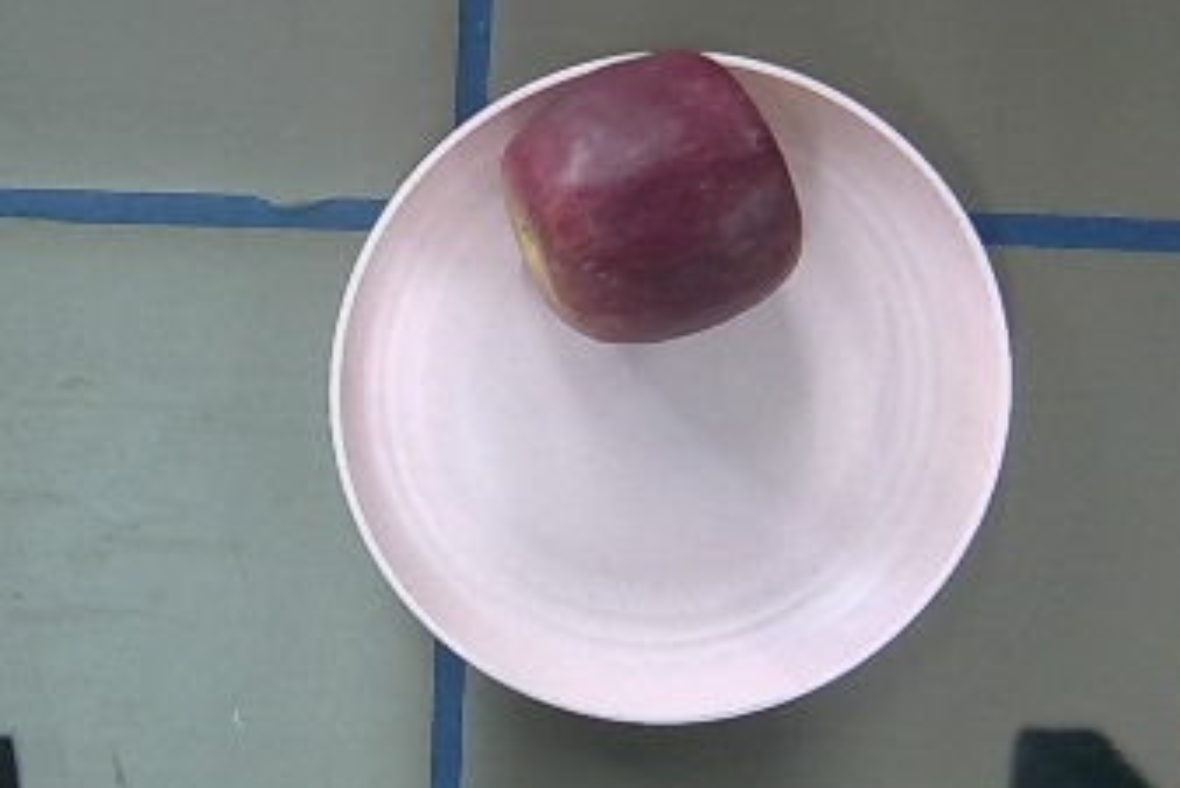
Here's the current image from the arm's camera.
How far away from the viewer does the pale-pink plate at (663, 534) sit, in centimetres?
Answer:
50.4 centimetres
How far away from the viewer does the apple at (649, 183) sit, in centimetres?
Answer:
41.7 centimetres
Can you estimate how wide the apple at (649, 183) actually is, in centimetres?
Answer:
7.3 centimetres
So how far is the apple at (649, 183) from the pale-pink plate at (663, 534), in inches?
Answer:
5.2 inches
